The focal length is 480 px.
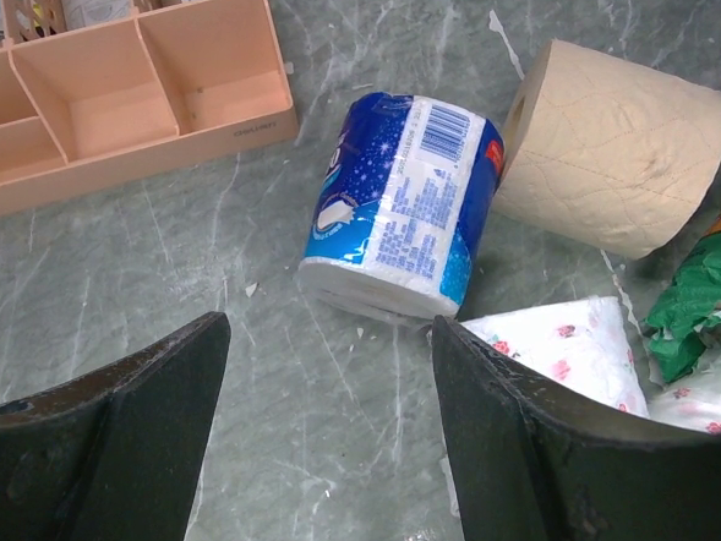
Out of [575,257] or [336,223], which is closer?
[336,223]

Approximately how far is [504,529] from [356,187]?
0.665 ft

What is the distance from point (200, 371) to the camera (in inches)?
4.78

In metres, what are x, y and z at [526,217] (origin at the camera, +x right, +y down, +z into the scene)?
(0.110, -0.035, 0.319)

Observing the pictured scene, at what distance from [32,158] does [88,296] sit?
11.3cm

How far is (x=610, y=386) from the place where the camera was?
0.24m

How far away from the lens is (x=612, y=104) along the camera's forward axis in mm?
271

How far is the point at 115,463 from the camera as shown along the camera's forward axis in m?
0.08

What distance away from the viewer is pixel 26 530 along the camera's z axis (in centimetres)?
6.1

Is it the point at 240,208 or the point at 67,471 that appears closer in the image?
the point at 67,471

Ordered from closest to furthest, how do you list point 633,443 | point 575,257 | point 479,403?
point 633,443 < point 479,403 < point 575,257

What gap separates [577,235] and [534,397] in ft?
0.86

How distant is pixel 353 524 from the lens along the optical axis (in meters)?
0.32

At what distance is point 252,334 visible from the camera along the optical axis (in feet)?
1.13

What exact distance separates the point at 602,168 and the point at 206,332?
0.24 m

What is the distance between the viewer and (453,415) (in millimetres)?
118

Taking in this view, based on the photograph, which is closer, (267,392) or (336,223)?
(336,223)

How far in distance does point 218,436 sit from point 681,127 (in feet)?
1.13

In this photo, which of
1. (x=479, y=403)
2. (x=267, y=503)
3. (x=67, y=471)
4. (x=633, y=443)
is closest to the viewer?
(x=633, y=443)

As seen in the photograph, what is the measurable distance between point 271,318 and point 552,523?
0.30m

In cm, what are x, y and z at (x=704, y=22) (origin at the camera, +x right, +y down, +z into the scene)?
(28.7, -20.7, 40.4)

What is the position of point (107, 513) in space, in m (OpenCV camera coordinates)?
(-0.041, 0.040, 0.076)

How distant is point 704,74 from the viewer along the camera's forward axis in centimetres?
39.4
